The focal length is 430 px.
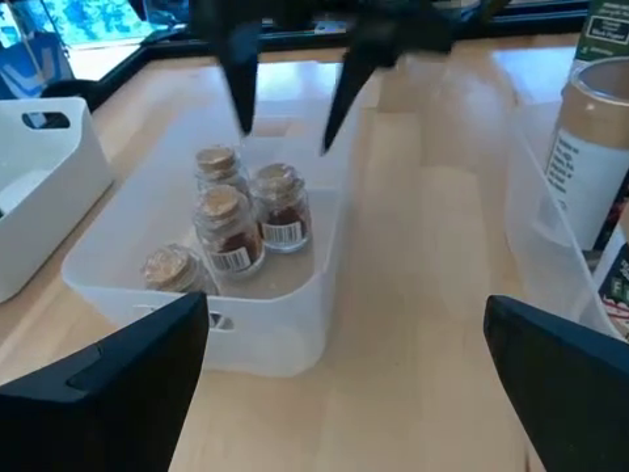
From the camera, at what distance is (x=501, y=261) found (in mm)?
296

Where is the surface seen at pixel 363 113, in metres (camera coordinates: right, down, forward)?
(0.054, -0.135, 0.471)

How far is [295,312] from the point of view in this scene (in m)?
0.208

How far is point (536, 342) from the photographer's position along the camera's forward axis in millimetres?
86

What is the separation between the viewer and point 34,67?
102.09 inches

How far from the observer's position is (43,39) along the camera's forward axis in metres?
2.690

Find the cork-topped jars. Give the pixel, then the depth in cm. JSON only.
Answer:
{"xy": [244, 216], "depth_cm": 28.1}

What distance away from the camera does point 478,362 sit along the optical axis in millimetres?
244

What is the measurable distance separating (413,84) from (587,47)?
0.195 meters

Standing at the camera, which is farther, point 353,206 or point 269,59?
point 269,59

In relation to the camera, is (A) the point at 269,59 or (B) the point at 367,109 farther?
(A) the point at 269,59

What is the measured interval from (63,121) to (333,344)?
0.364 meters

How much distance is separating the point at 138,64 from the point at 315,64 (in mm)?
303

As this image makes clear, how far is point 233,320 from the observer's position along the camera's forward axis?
211 millimetres

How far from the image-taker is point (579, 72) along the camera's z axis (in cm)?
23.4

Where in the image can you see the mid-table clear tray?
[307, 281]

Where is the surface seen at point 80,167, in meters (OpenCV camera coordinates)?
(-0.214, -0.063, 0.378)

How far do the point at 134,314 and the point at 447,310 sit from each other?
0.616 feet

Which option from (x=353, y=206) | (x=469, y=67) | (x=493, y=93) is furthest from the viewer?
(x=469, y=67)
